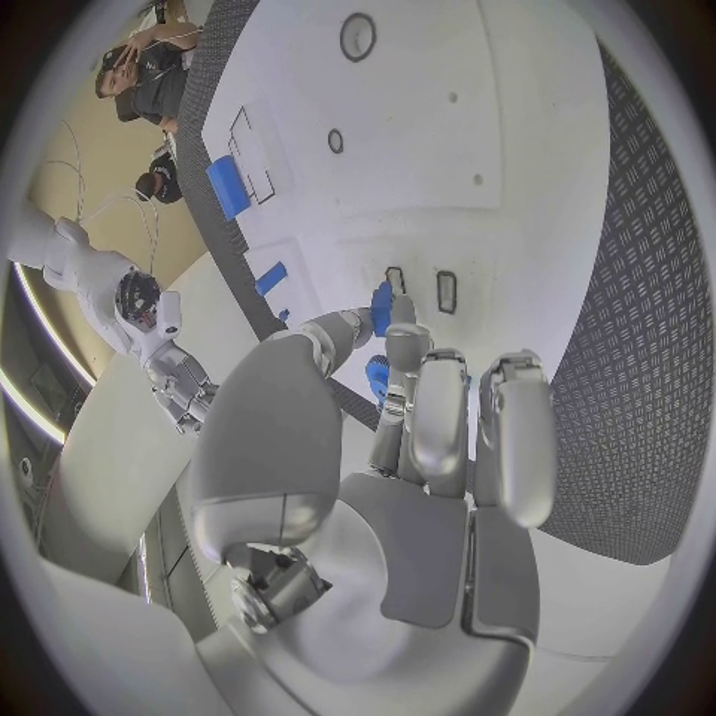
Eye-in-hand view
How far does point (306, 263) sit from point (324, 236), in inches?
1.9 inches
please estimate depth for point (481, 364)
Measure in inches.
5.1 inches
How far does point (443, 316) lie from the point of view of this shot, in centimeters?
12.7 centimeters
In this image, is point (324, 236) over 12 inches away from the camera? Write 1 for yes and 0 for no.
0
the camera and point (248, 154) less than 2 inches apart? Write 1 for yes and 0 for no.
0
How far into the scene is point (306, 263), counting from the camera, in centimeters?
19.8 centimeters
